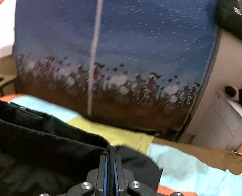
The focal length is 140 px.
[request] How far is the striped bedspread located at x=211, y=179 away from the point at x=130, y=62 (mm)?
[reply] Roughly 749 mm
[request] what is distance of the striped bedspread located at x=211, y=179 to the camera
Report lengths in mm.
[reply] Roughly 337 mm
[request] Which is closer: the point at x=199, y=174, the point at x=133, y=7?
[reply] The point at x=199, y=174
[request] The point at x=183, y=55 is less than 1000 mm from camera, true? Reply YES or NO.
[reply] YES
